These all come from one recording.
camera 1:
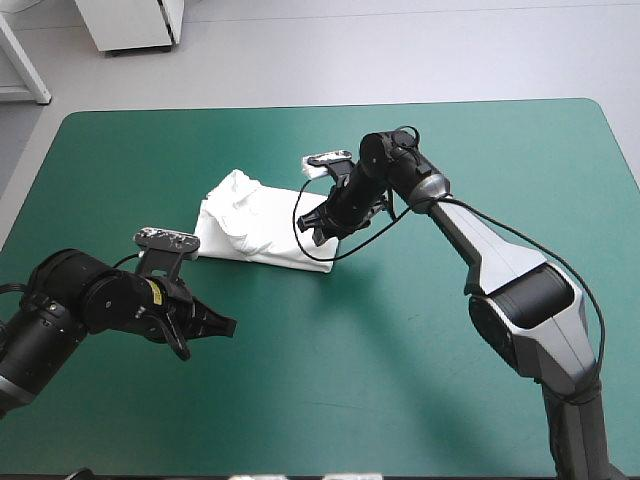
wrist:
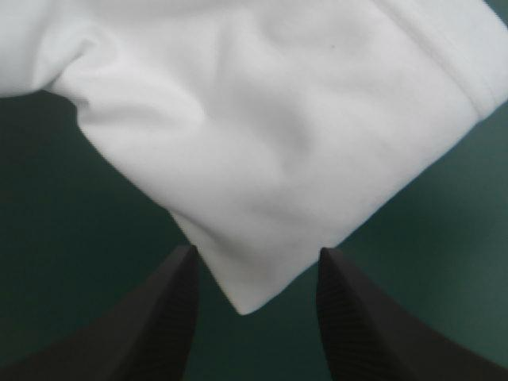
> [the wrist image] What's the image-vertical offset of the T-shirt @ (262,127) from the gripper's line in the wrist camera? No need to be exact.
Up: 4 cm
